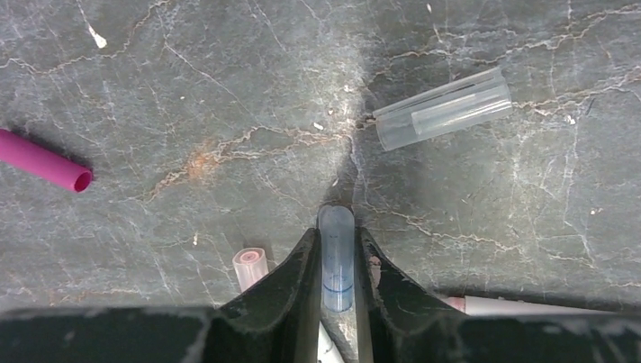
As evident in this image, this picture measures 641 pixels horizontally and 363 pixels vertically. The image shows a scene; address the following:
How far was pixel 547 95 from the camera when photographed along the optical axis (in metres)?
0.113

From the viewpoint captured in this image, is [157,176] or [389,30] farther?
[157,176]

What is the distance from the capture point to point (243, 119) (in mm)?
143

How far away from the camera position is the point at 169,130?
6.01 inches

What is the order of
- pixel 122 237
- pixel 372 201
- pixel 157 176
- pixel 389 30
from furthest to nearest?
pixel 122 237
pixel 157 176
pixel 372 201
pixel 389 30

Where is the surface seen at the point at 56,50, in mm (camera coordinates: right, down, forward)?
(-99, -49, 151)

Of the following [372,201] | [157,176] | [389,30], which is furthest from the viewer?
[157,176]

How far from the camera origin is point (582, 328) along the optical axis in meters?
0.032

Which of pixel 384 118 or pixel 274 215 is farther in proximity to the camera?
pixel 274 215

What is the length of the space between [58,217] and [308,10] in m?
0.155

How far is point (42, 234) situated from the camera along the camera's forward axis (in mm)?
197

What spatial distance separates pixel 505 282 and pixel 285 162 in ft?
0.309

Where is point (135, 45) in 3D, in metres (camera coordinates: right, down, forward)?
(-0.065, -0.048, 0.142)

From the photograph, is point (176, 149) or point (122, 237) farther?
point (122, 237)

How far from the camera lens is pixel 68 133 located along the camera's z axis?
0.166 meters

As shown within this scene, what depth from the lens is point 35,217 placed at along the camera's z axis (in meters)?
0.193

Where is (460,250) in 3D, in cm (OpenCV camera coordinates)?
(5.2, 2.6, 14.2)

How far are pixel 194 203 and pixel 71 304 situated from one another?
4.43 inches

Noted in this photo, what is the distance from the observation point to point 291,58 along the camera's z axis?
5.08 inches

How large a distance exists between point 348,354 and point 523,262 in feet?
0.292

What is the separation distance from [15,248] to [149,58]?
0.458ft

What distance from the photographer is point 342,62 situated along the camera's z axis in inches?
4.93

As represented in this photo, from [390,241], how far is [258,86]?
75 millimetres
